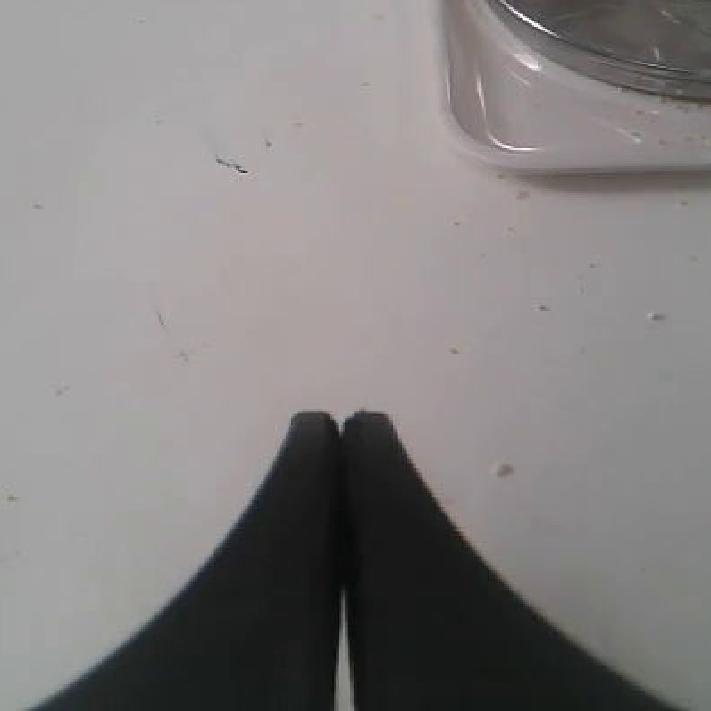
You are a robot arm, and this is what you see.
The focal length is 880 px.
The white tray located at (531, 117) — depth (inches)?
Answer:
12.6
gripper to the white tray located at (531, 117): go left or go right?
Answer:
right
